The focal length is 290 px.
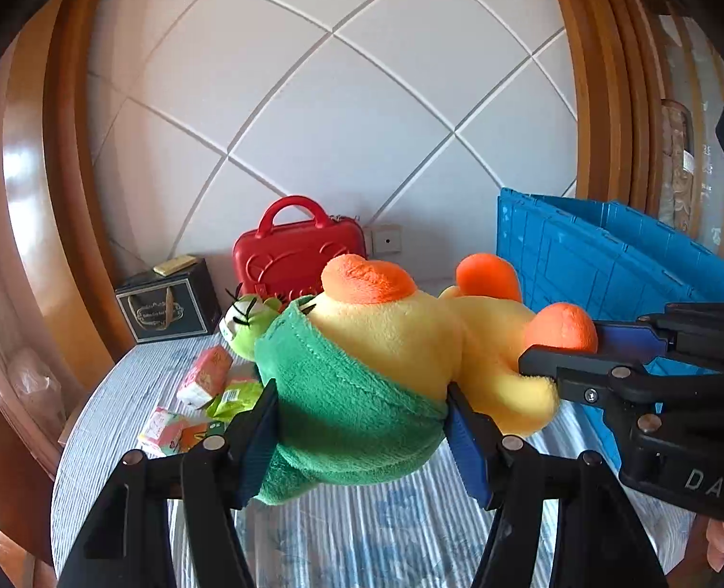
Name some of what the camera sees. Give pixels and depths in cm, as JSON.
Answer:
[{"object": "blue crate", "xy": [600, 268], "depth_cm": 29.4}, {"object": "red case", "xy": [298, 254], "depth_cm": 59.6}, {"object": "black box", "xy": [169, 302], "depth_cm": 62.2}, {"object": "green snack packet", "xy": [234, 400], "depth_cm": 42.8}, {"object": "yellow plush toy", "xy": [394, 340], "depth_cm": 10.9}]

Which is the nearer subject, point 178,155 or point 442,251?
point 178,155

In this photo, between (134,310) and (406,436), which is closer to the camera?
(406,436)

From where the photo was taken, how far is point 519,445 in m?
0.07

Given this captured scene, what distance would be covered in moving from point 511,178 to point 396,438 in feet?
2.79

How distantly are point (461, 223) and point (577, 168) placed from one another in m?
0.48

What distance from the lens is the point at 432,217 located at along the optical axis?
2.501 ft

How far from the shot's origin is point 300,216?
0.69 m

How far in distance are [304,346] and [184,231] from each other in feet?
2.52

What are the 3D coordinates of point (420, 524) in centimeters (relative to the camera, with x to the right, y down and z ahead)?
(7.5, 29.0, 28.4)

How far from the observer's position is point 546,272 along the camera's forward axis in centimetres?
43.1

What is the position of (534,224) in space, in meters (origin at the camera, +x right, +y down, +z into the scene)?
(0.304, -0.127, 0.448)

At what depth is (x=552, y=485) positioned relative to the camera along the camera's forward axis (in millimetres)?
57

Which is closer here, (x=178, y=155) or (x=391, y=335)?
(x=391, y=335)

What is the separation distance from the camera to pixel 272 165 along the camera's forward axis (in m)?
0.65

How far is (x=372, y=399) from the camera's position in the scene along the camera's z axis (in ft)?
0.33

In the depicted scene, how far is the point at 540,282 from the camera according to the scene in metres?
0.45

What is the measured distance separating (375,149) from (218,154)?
393 mm
